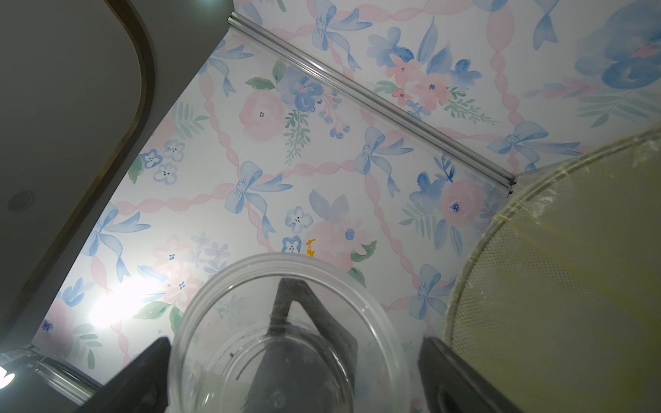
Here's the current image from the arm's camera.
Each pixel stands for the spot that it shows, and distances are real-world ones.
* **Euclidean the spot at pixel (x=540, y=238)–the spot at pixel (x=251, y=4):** 0.807 meters.
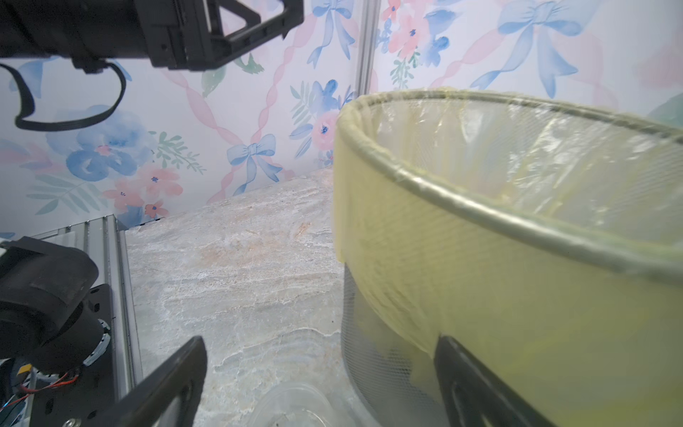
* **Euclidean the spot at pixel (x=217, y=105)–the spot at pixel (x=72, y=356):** 0.477 meters.
